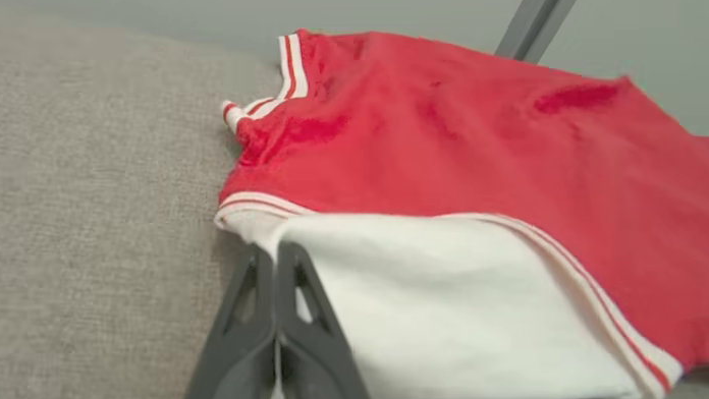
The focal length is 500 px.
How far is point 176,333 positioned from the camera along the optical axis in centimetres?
14.0

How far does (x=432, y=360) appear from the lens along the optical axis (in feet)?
0.440

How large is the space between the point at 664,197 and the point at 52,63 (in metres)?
0.317

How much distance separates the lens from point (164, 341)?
0.137 m

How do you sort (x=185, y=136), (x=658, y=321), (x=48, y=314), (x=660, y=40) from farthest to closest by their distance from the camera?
(x=660, y=40), (x=185, y=136), (x=658, y=321), (x=48, y=314)

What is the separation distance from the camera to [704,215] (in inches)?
10.21

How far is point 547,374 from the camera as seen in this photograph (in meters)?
0.150

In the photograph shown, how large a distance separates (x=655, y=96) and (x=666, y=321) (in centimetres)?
66.5

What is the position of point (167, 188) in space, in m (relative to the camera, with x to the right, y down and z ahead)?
(-0.072, -0.004, 0.188)

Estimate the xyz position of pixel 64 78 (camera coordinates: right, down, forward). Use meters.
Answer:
(-0.143, -0.061, 0.233)

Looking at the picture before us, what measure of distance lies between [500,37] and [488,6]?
45 mm

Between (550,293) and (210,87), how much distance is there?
0.640ft

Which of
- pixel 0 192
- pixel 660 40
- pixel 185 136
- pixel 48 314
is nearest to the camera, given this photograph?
pixel 48 314

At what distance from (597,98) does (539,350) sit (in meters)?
0.249

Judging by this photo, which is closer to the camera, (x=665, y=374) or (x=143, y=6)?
(x=665, y=374)

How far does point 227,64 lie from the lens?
0.293m

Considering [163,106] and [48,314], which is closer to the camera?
[48,314]

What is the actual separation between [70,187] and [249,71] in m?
0.145

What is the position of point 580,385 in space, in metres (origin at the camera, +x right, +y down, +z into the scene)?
(0.068, 0.056, 0.155)

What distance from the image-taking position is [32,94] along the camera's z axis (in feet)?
0.700

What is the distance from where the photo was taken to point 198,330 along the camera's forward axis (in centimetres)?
14.3

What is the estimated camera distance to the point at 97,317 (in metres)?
0.136

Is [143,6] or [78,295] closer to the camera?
[78,295]
